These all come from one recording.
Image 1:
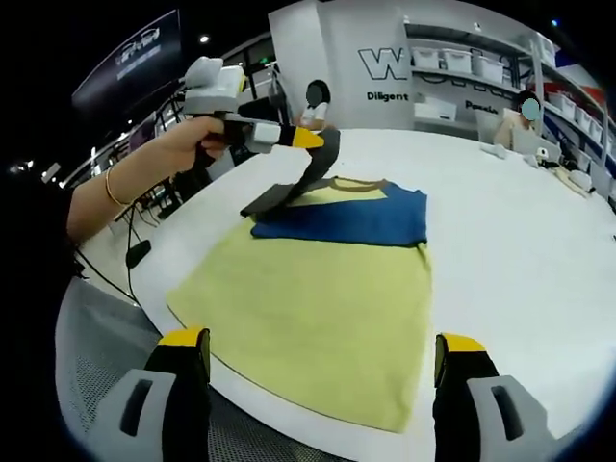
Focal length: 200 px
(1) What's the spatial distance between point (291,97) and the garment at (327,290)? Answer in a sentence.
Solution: The estimated distance from the garment at (327,290) to point (291,97) is 268.0 cm.
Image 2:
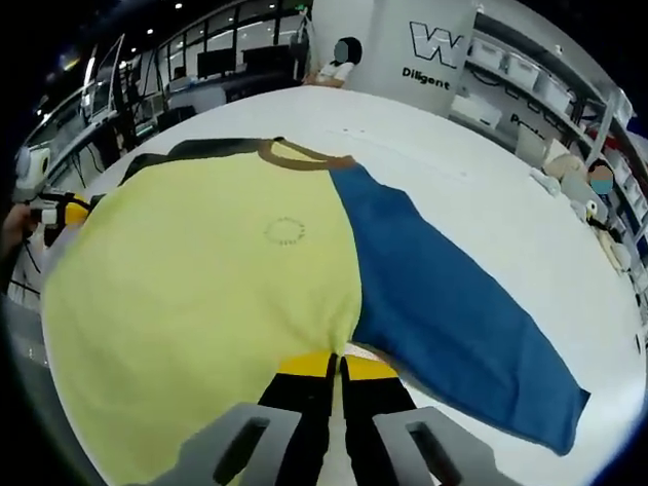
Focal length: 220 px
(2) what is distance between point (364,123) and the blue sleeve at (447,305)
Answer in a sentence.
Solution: A string stretched from point (364,123) to the blue sleeve at (447,305) would measure 41.4 cm.
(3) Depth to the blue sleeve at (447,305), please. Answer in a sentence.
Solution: Looking through the camera, the blue sleeve at (447,305) is about 14.1 cm away.
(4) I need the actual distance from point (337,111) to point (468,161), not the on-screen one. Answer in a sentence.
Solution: The distance of point (337,111) from point (468,161) is about 33.3 cm.
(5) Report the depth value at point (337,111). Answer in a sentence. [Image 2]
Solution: Along the camera's viewing axis, point (337,111) is 47.6 cm out.
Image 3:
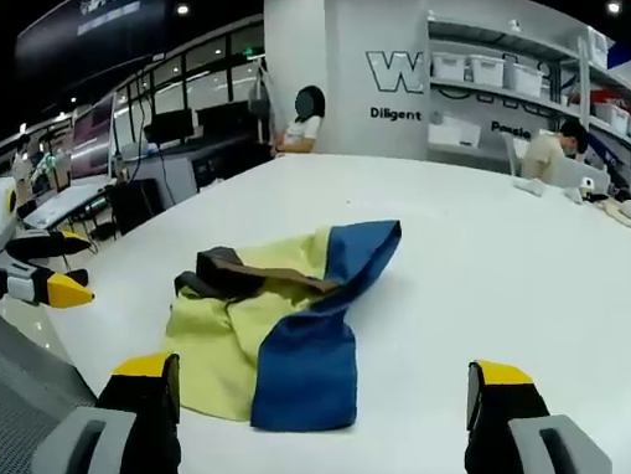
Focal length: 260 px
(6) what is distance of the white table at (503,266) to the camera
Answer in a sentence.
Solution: The white table at (503,266) is at a depth of 34.6 cm.
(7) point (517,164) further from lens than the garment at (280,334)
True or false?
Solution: true
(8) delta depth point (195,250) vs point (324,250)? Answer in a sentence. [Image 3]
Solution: Relative to the camera, point (195,250) is deeper than point (324,250) by 12.4 cm.
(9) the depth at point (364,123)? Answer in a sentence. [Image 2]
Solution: The estimated depth of point (364,123) from the camera is 41.7 cm.
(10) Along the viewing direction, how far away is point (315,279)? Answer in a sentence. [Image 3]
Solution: Point (315,279) has a depth from the camera of 28.2 cm.
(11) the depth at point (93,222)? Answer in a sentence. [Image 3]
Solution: Point (93,222) sits 252.1 cm from the camera.
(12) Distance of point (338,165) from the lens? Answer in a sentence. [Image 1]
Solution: The distance between the lens and point (338,165) is 56.4 cm.
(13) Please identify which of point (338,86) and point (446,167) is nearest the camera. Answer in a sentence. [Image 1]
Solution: Out of point (338,86) and point (446,167), closest to the camera is point (446,167).
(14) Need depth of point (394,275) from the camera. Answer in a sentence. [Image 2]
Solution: The distance between the lens and point (394,275) is 15.5 cm.
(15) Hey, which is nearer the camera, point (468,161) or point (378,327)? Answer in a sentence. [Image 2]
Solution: Between point (468,161) and point (378,327), the one more in the foreground is point (378,327).
